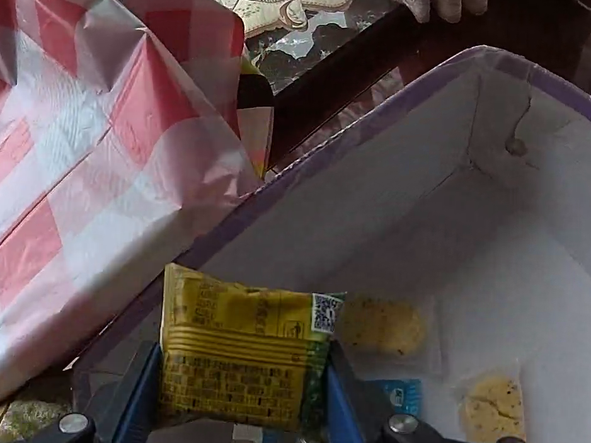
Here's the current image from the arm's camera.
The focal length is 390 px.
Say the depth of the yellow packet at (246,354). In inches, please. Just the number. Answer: 4.1
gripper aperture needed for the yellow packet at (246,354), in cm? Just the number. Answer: 4.7
